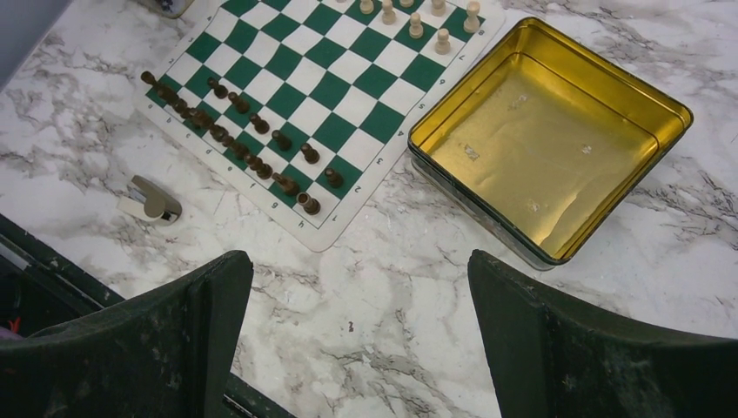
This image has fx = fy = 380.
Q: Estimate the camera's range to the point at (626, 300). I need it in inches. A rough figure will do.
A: around 13 inches
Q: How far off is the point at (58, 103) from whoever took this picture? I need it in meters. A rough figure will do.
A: around 0.49 meters
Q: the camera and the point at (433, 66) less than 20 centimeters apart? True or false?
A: false
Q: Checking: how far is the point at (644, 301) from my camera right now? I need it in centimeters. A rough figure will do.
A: around 32 centimeters
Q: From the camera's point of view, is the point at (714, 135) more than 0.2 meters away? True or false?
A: true
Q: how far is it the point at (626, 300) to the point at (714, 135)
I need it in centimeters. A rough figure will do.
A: around 18 centimeters
